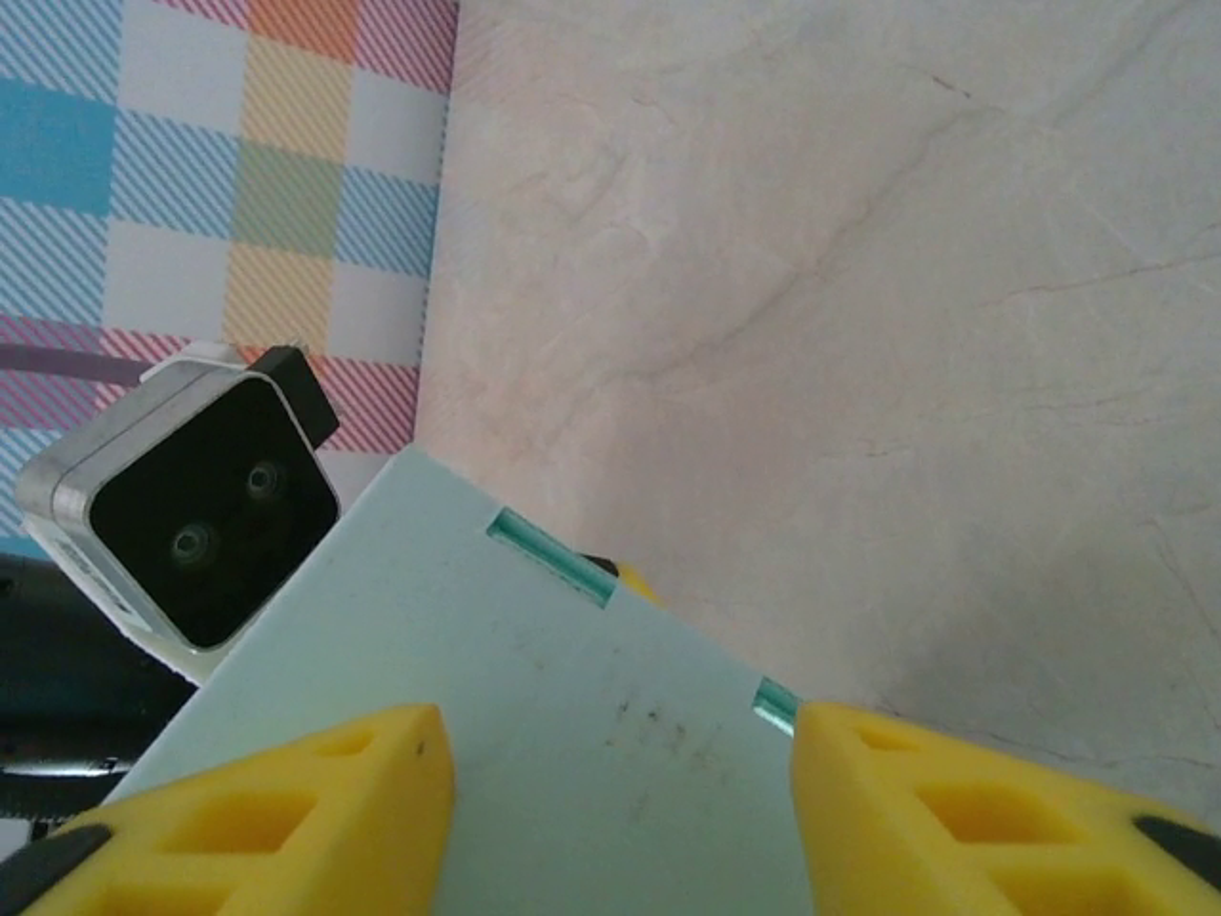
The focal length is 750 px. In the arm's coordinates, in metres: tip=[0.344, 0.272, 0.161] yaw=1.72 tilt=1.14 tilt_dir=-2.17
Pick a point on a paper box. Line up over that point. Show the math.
Paper box: pixel (554, 707)
Going straight down, the gripper lands at: (1168, 681)
Error right in the picture ≈ -0.015 m
Error up in the picture ≈ 0.003 m
Picture right, in the arm's axes = (cos(yaw), sin(yaw)) = (cos(1.72), sin(1.72)) = (-0.149, 0.989)
Picture up, in the arm's axes = (-sin(yaw), cos(yaw)) = (-0.989, -0.149)
Move = error right · picture right + error up · picture up = -0.015 · (-0.149, 0.989) + 0.003 · (-0.989, -0.149) = (-0.001, -0.015) m
Target = tip + move = (0.344, 0.272) + (-0.001, -0.015) = (0.343, 0.257) m
Distance to move = √((-0.001)² + (-0.015)²) = 0.015 m
Lined up to begin with (within 0.02 m)? 0.015 < 0.02, so yes
